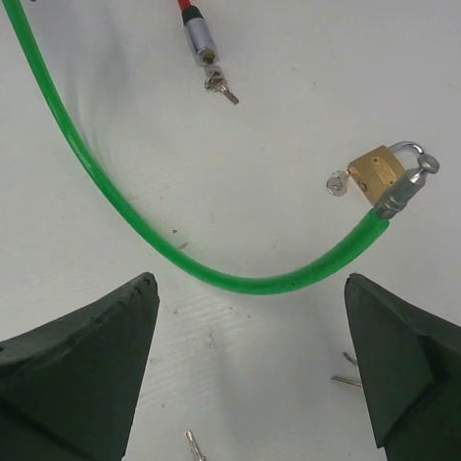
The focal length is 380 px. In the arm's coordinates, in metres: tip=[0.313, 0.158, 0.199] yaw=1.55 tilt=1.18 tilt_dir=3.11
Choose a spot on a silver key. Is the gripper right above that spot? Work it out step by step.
Silver key: at (197, 454)
Where the gripper would land: (248, 321)
Error right in the image ~ -0.039 m
Error up in the image ~ -0.103 m
Image right, in the arm's axes = (cos(yaw), sin(yaw)) = (cos(1.55), sin(1.55)) = (0.021, 1.000)
Image up, in the arm's axes = (-sin(yaw), cos(yaw)) = (-1.000, 0.021)
Move = error right * image right + error up * image up = -0.039 * (0.021, 1.000) + (-0.103) * (-1.000, 0.021) = (0.102, -0.041) m
New position = tip + move = (0.313, 0.158) + (0.102, -0.041) = (0.415, 0.117) m
Distance to move = sqrt(0.102**2 + (-0.041)**2) = 0.110 m
Lined up (within 0.02 m)? 0.110 >= 0.02, so no
